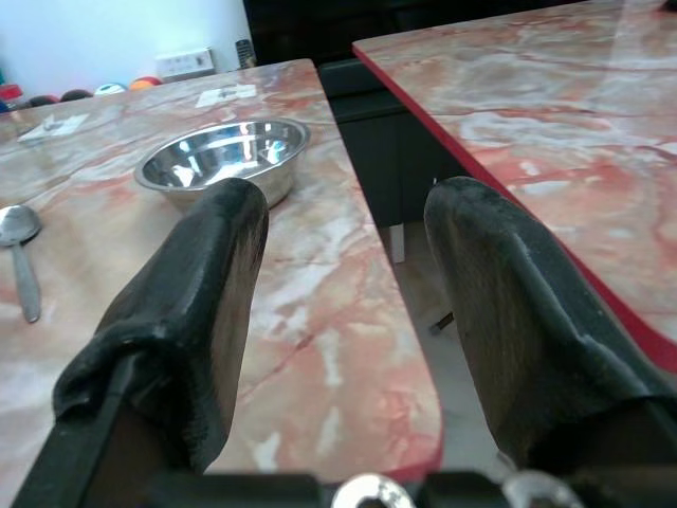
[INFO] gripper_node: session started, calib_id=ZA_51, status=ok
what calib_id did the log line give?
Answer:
ZA_51
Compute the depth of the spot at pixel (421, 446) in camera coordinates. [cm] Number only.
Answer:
17.5
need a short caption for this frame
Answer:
Gripper over marble-patterned tables
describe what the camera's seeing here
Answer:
Two dark gripper fingers reach over a pink and white marbled tabletop with a shiny metal bowl and a spoon on it, and a second similar table stands to the right.
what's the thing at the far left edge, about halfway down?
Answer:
a metal spoon
